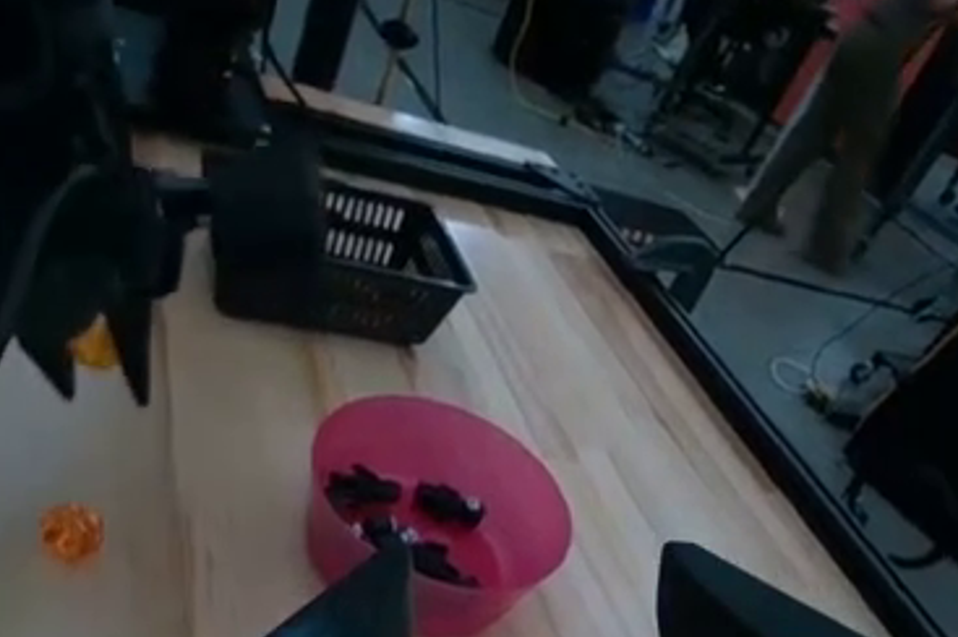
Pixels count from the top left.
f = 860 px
Q: would 40 centimeters of forward travel leave the gripper short of the bowl at (507, 546)
Reply YES or NO.
A: NO.
